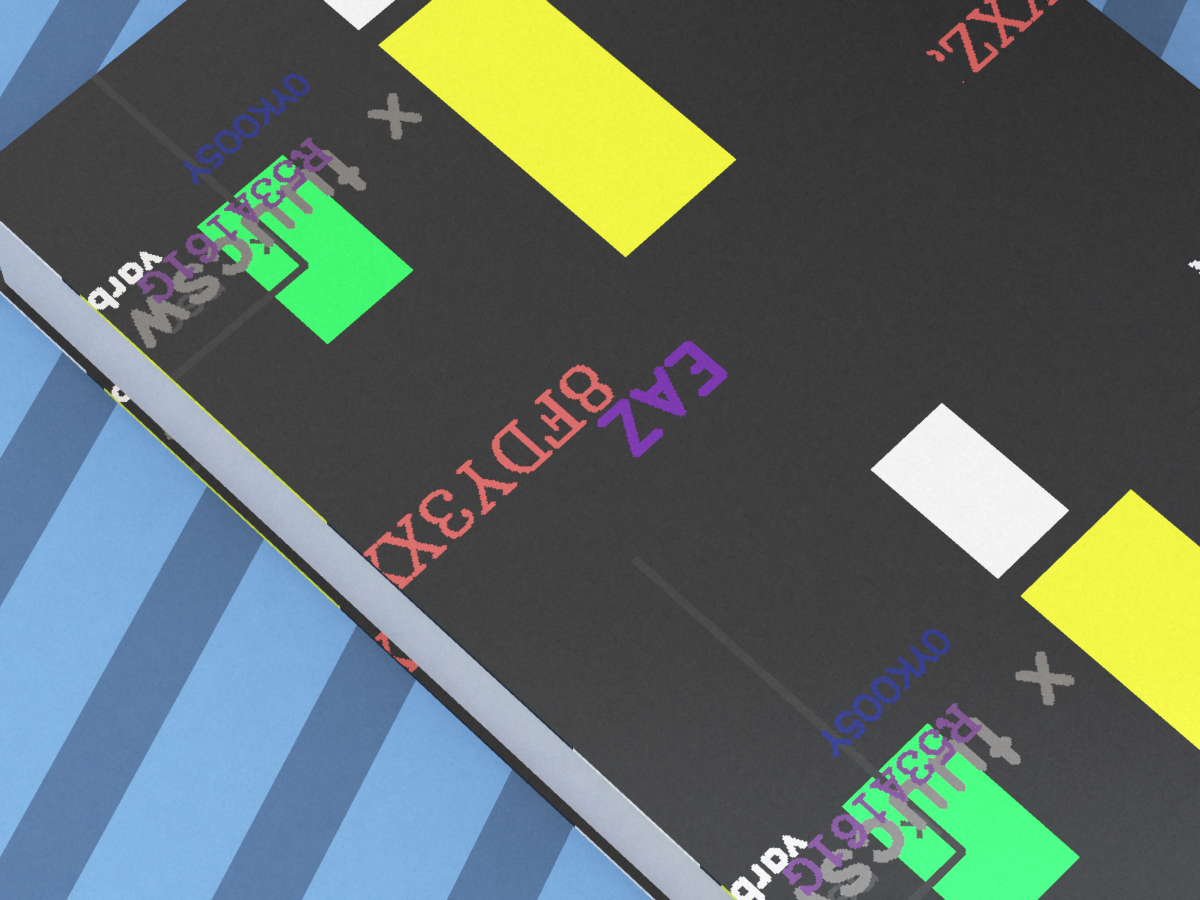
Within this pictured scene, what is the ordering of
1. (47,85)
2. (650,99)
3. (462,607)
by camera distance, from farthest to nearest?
(47,85)
(650,99)
(462,607)

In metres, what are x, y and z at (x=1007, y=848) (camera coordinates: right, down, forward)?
(0.054, 0.053, 0.516)

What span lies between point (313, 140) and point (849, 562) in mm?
102

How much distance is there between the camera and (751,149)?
56.5cm

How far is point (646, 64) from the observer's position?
572 millimetres

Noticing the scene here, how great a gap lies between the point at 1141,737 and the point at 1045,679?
0.049 ft

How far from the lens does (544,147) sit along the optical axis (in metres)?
0.565

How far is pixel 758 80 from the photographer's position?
57.0 centimetres

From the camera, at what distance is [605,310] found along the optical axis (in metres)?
0.553

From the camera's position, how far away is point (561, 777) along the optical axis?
1.781 feet

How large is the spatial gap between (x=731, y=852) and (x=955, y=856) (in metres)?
0.030

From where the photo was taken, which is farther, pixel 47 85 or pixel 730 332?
pixel 47 85

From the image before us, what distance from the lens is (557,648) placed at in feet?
1.737

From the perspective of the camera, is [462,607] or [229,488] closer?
[462,607]

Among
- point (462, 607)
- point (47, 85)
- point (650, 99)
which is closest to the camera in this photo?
point (462, 607)

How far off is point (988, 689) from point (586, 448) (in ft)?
0.215

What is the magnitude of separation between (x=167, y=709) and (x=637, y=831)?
0.240 ft

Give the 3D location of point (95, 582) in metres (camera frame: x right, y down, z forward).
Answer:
(-0.073, 0.019, 0.567)

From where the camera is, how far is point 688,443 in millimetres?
543

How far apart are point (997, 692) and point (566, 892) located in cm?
6.8

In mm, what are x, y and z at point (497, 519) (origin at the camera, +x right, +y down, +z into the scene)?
(-14, 10, 538)

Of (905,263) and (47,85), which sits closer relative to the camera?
(905,263)

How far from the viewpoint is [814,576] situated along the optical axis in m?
0.534
